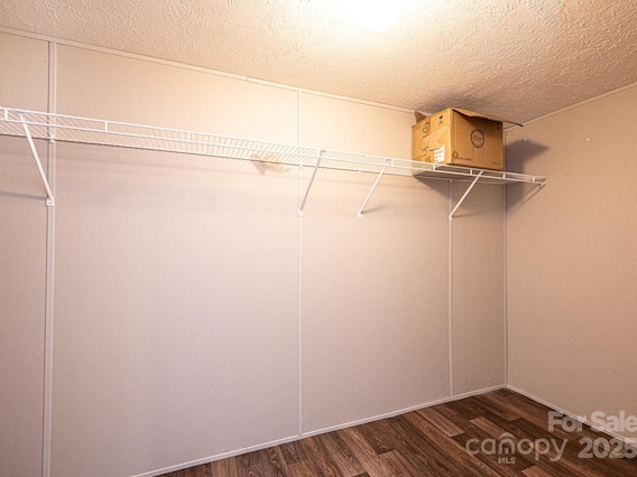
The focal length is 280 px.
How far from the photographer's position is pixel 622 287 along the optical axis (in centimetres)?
177

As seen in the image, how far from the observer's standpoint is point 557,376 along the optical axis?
2063 millimetres

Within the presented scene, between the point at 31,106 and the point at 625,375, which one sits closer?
the point at 31,106

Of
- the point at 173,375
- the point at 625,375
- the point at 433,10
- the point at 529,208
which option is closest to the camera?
the point at 433,10

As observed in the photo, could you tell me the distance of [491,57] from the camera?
1.44 metres

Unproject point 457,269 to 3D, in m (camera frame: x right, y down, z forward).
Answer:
(1.02, 0.23, 2.16)

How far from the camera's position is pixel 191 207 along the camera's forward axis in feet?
4.77

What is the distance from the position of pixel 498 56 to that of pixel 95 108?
1950 mm

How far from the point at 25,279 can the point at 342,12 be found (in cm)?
175

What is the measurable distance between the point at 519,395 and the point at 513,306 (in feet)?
2.21

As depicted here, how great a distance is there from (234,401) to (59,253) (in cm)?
113

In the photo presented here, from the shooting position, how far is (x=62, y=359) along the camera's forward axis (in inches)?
48.5

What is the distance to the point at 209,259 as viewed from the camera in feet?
4.89

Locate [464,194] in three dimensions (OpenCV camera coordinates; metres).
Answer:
(1.04, -0.32, 2.09)

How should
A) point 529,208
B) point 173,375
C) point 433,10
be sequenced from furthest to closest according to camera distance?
point 529,208, point 173,375, point 433,10

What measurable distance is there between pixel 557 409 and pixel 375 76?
8.26 ft

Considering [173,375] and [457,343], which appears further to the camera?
[457,343]

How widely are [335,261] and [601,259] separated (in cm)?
166

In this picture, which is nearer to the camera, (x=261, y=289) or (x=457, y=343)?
(x=261, y=289)

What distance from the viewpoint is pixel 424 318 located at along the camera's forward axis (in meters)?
2.04

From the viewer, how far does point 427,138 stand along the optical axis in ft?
6.06

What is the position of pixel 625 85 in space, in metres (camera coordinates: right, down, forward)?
(1.77, -0.89, 1.75)

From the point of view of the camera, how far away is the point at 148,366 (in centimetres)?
137
